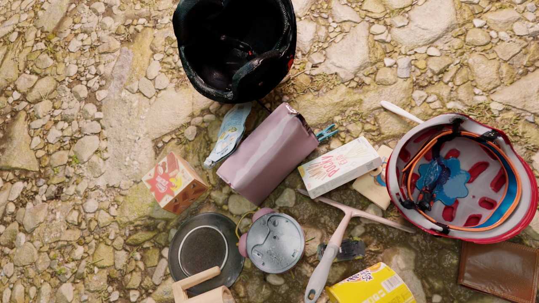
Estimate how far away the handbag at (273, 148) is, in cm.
79.2
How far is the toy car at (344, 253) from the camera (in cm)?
74.5
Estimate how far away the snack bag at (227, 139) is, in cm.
83.0
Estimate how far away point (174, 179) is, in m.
0.827
